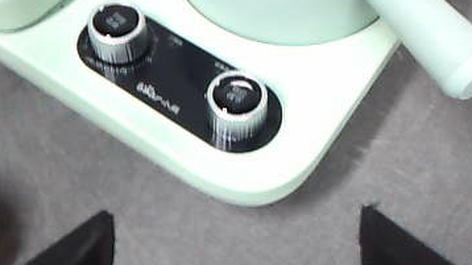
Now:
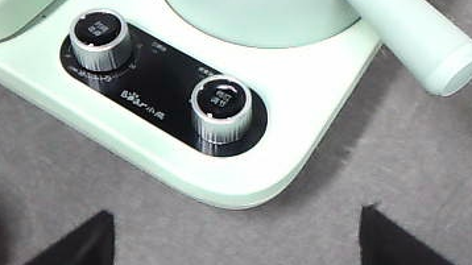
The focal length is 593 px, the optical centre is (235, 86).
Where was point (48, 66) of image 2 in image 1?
[64, 56]
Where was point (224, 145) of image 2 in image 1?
[238, 142]
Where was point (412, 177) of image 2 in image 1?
[425, 180]
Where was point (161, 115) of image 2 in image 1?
[176, 109]
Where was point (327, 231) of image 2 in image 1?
[338, 231]
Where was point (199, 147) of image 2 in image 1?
[213, 142]
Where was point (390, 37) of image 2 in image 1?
[409, 38]
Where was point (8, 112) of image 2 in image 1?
[23, 101]
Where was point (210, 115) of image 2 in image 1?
[225, 111]
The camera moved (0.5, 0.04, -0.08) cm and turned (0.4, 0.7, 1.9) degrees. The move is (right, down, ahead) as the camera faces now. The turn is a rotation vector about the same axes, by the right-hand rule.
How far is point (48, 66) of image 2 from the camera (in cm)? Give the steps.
In image 1: (64, 56)
Lens distortion: small
With the camera's turn undone = (64, 56) rotated by (-0.4, -0.7, -1.9) degrees = (55, 66)
Parallax in x = 55 - 48 = 7 px, too small to triangulate
Depth by eye ~ 34.9 cm
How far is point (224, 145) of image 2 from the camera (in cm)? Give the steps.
In image 1: (238, 142)
Lens distortion: small
With the camera's turn undone = (238, 142) rotated by (-0.4, -0.7, -1.9) degrees = (233, 146)
Parallax in x = 233 - 224 = 9 px, too small to triangulate
Depth by eye ~ 32.0 cm
